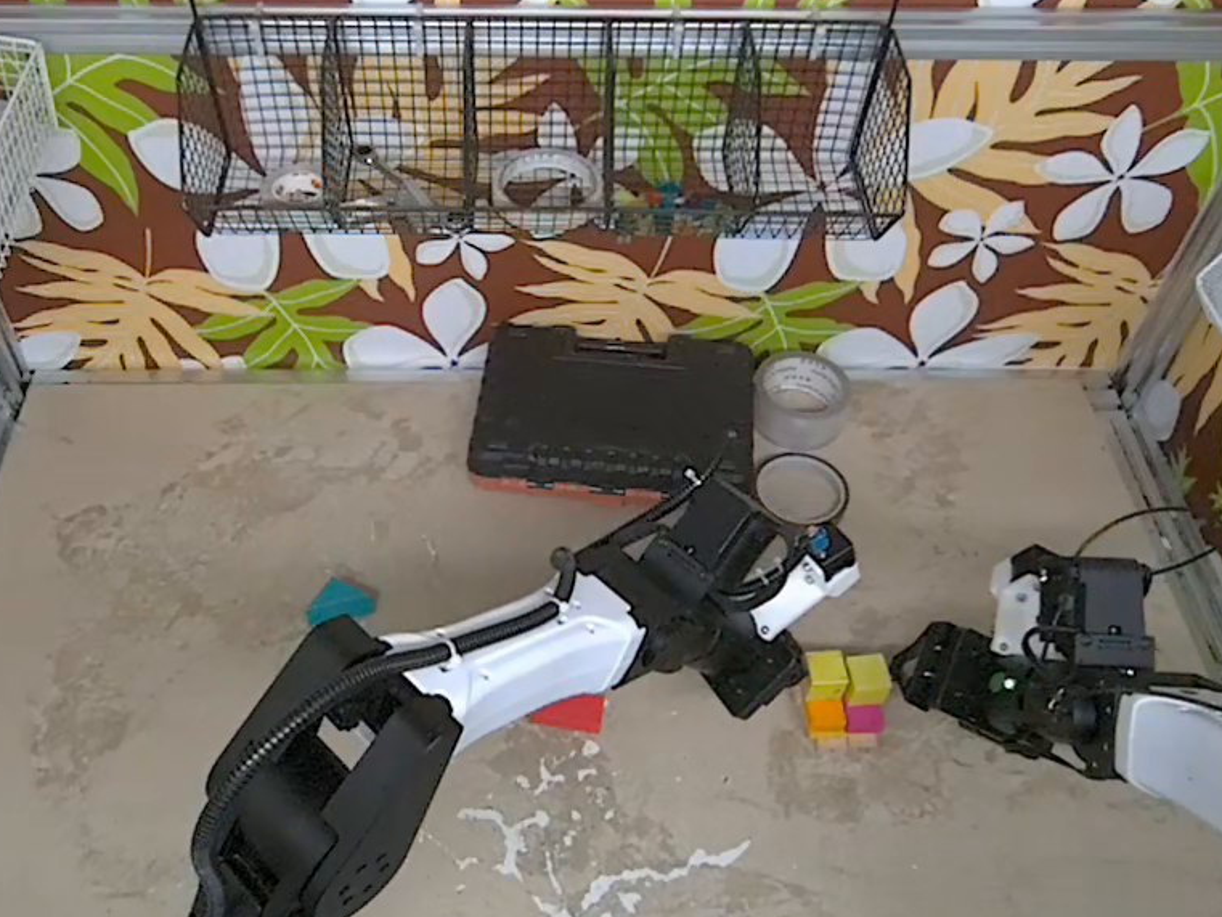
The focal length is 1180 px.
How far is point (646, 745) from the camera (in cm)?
96.5
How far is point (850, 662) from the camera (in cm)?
92.9
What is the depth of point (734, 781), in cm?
94.7
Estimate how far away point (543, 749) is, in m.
0.963
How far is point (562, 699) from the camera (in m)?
0.678
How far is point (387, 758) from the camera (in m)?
0.553
